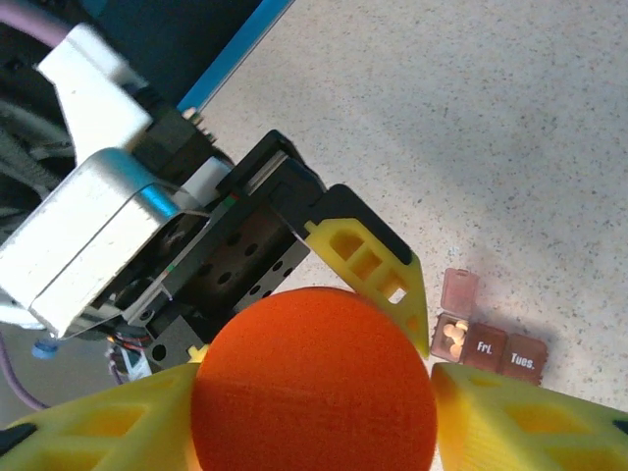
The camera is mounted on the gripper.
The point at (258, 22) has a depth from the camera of 629mm.
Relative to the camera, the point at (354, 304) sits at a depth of 78mm.
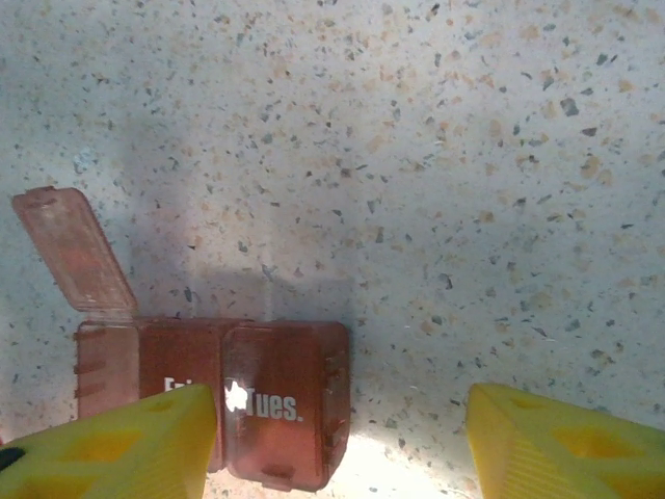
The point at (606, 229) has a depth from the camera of 95mm.
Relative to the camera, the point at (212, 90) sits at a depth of 136mm.
